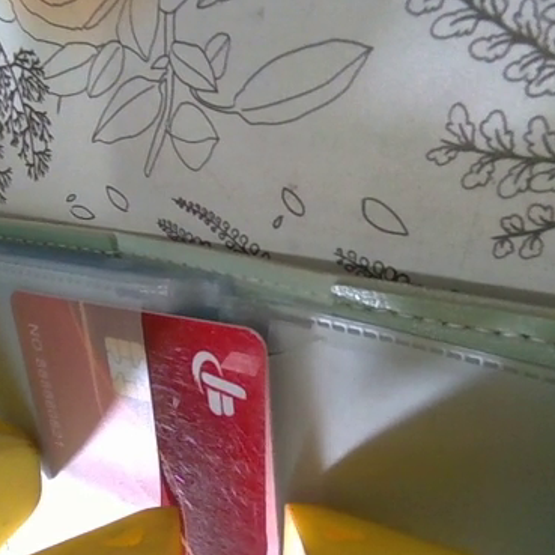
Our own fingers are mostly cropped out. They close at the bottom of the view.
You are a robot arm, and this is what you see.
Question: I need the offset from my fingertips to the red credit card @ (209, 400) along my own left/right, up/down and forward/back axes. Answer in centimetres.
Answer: 0.4 cm to the left, 2.1 cm up and 0.6 cm forward to get there.

